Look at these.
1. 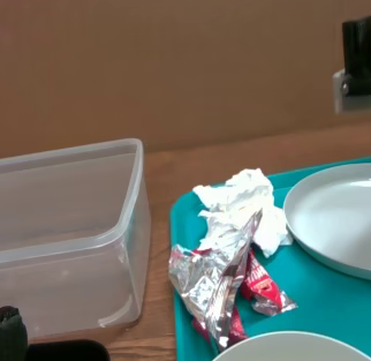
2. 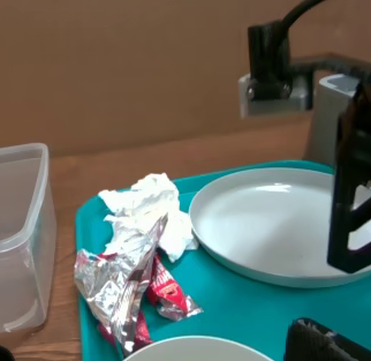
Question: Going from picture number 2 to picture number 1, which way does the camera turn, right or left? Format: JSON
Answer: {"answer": "left"}

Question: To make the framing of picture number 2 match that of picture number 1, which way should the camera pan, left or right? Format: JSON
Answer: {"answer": "left"}

